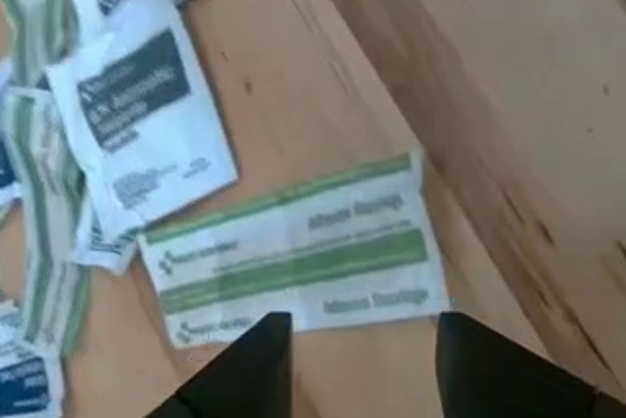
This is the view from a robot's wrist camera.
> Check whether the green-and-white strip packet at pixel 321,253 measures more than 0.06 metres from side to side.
no
